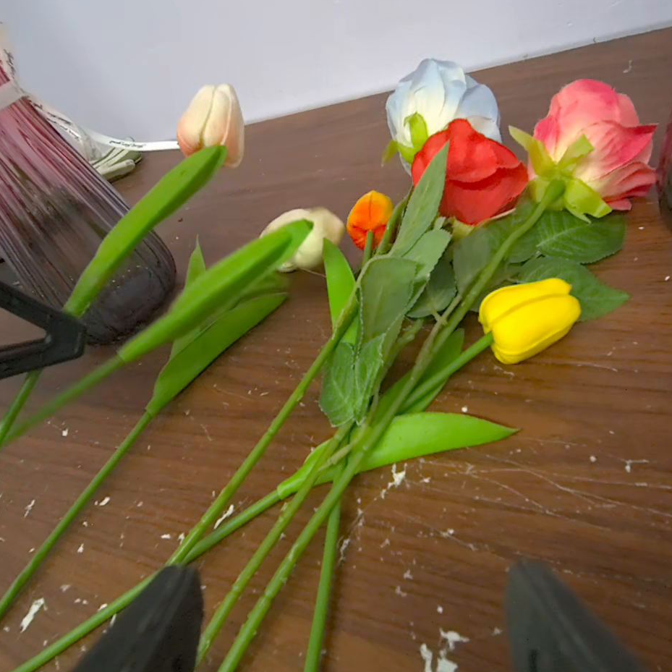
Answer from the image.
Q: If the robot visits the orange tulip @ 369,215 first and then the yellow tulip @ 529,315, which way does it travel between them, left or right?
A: right
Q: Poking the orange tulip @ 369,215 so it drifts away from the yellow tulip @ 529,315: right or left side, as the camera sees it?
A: right
